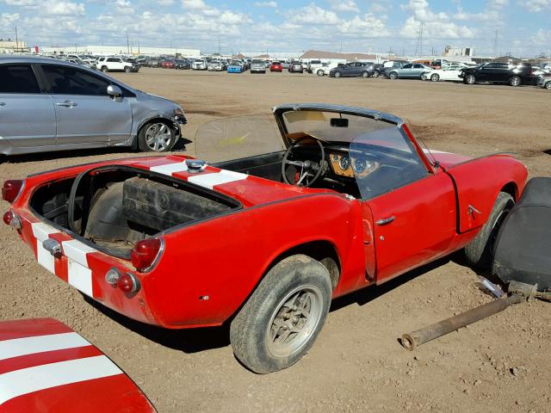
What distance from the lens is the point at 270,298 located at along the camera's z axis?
280 centimetres

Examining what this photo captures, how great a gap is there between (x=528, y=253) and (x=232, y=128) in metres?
2.50

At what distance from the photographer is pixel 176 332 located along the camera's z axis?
3.53 meters

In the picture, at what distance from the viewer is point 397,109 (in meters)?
18.0

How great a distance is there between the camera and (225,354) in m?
3.26

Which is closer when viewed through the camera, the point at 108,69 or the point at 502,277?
the point at 502,277

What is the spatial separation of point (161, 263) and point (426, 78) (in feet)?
137

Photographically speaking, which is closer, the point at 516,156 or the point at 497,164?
the point at 497,164

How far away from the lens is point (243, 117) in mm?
4434

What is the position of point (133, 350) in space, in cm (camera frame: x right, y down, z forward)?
(-89, 90, 328)

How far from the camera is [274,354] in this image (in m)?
3.00

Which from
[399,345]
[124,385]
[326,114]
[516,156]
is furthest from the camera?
[516,156]

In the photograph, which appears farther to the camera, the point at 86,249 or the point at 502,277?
the point at 502,277

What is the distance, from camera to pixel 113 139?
8.86 metres

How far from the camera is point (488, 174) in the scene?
429 centimetres

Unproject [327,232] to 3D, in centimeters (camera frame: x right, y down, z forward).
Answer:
(30, 15, 301)

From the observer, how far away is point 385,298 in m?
4.05

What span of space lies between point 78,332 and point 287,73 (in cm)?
5344

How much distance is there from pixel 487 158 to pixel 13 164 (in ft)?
22.5

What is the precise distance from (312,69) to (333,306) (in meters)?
54.2

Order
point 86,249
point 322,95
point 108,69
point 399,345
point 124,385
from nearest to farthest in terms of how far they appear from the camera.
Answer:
point 124,385
point 86,249
point 399,345
point 322,95
point 108,69

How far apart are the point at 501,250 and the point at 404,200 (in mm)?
1114

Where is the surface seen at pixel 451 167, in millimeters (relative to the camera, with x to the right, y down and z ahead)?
(1371, -305, 4094)
